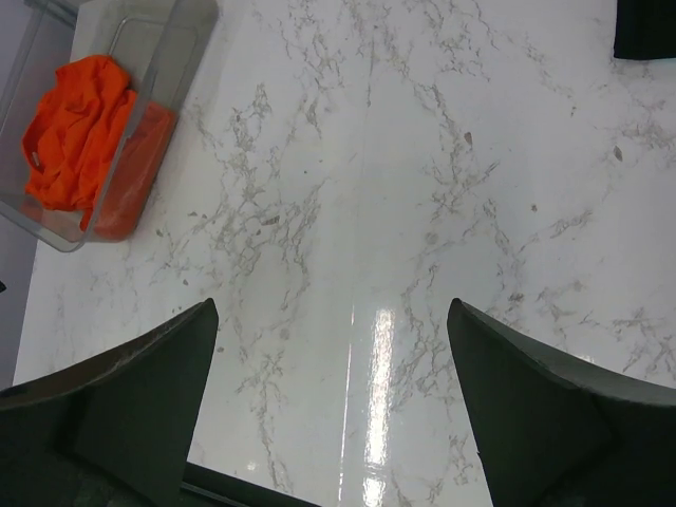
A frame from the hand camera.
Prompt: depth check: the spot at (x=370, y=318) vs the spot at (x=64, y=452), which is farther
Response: the spot at (x=370, y=318)

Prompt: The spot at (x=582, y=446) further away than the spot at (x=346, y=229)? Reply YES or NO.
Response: NO

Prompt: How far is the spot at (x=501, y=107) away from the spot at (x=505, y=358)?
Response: 36.5 centimetres

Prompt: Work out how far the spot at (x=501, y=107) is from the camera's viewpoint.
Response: 40.1 centimetres

